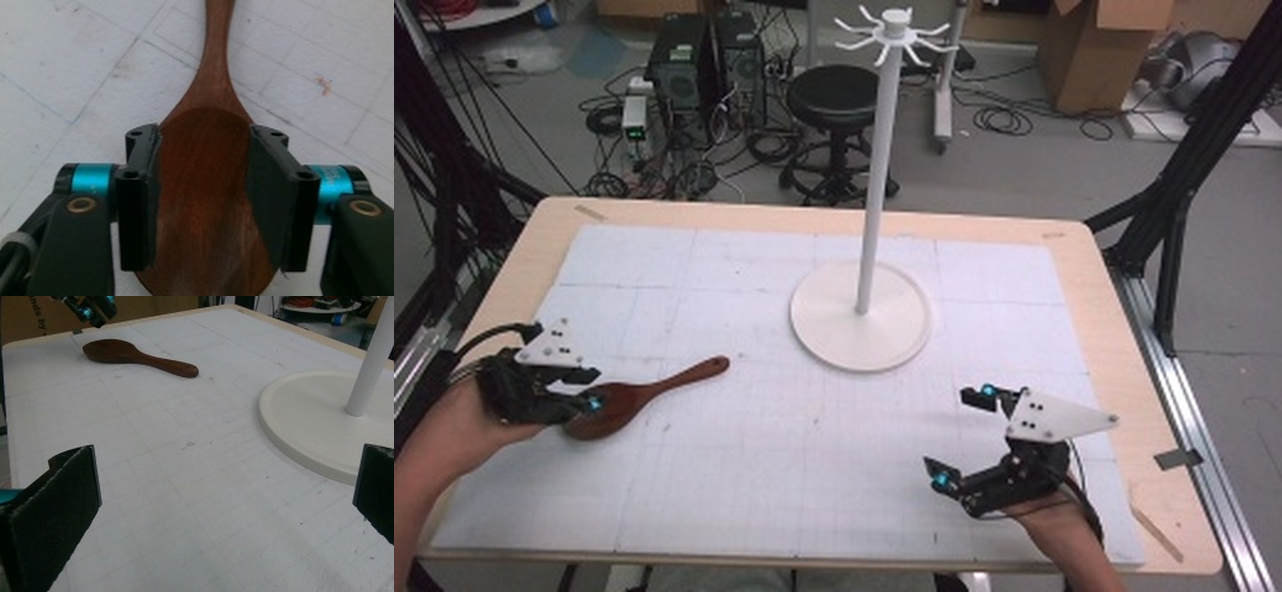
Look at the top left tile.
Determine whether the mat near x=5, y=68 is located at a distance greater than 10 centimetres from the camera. Yes.
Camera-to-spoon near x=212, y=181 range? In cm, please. 13.9 centimetres.
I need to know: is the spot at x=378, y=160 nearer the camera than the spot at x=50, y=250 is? No.
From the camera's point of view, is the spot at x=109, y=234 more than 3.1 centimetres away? Yes.
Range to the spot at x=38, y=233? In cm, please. 6.5 centimetres.
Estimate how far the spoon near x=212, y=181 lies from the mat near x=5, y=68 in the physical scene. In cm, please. 14.8 centimetres.
